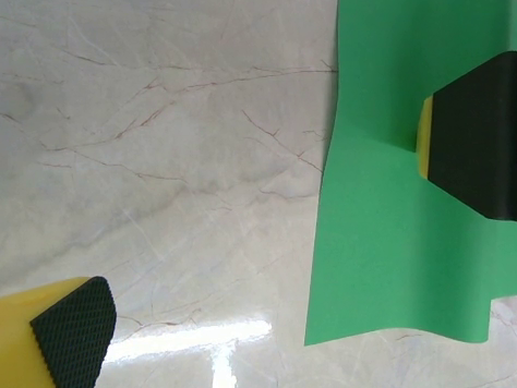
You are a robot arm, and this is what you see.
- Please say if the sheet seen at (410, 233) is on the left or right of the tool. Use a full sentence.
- Compared with the jaws, the sheet seen at (410, 233) is off to the right.
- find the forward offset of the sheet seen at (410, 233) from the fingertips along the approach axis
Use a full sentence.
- For the fingertips to be even with the sheet seen at (410, 233), the arm must advance 4.1 inches.
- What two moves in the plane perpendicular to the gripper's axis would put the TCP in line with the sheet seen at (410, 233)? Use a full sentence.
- Move the gripper 1.8 inches to the right and 2.6 inches down.
